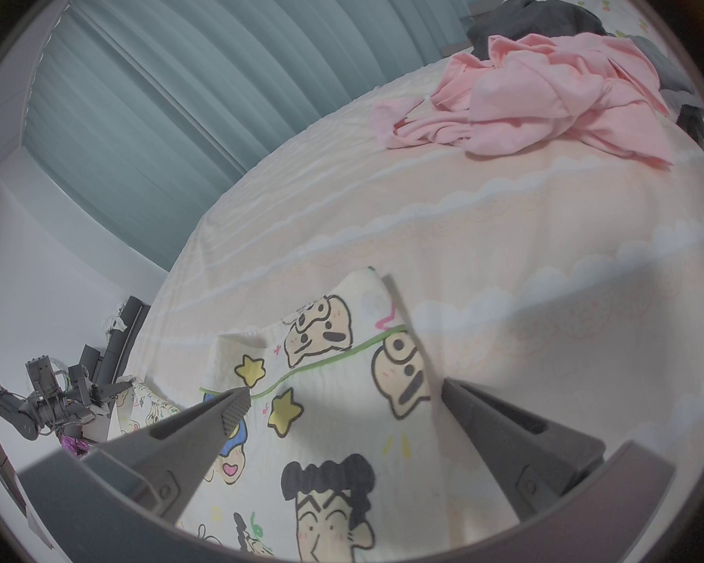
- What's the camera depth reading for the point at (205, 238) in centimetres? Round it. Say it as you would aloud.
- Fifty-five centimetres
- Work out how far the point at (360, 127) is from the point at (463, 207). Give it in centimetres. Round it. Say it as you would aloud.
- Thirty-three centimetres
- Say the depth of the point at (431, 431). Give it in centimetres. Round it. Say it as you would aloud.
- Seven centimetres
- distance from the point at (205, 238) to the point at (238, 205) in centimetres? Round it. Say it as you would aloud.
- Sixteen centimetres
